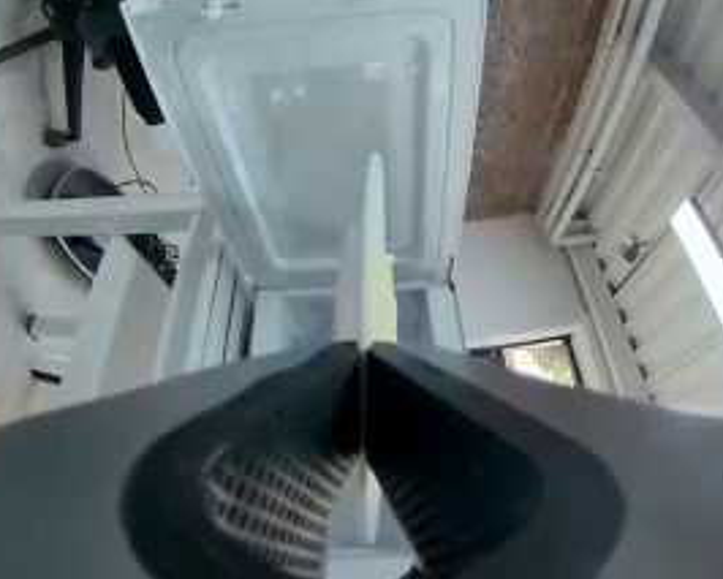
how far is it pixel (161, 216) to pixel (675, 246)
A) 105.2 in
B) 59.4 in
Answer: A
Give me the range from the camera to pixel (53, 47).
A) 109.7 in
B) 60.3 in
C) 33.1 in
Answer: C
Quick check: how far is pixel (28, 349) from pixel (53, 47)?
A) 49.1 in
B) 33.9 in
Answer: B
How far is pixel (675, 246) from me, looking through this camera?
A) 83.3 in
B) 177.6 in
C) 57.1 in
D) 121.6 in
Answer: A
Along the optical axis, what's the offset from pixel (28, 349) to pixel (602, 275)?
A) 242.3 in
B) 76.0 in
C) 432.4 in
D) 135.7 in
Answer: B
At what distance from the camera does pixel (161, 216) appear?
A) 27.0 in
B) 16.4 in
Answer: B
